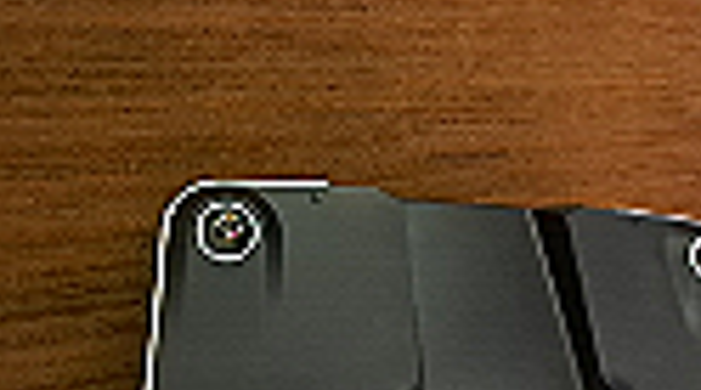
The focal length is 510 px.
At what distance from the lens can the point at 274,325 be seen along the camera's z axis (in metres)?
0.425

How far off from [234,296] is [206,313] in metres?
0.026

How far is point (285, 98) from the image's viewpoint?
0.813 meters

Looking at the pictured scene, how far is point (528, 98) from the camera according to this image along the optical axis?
3.125 ft

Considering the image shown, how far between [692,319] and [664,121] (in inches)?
24.44

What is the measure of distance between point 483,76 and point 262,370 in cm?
70.8

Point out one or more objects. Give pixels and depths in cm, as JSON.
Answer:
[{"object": "wide dark grey plate", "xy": [302, 325], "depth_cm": 43.1}]

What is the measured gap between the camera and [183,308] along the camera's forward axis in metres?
0.415

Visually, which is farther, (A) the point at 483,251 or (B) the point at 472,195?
(B) the point at 472,195

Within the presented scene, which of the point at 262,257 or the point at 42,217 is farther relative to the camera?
the point at 42,217

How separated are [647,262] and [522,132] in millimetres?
411

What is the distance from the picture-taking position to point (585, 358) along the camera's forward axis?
50.6 cm

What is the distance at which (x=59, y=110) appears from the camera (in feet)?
2.350

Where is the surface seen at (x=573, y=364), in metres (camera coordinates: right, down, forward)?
(0.224, 0.171, 0.507)

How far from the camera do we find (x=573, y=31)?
103.2 cm

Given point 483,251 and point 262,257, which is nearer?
point 262,257

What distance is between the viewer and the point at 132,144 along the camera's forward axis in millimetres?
728

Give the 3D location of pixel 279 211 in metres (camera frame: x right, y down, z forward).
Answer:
(-0.063, 0.015, 0.460)
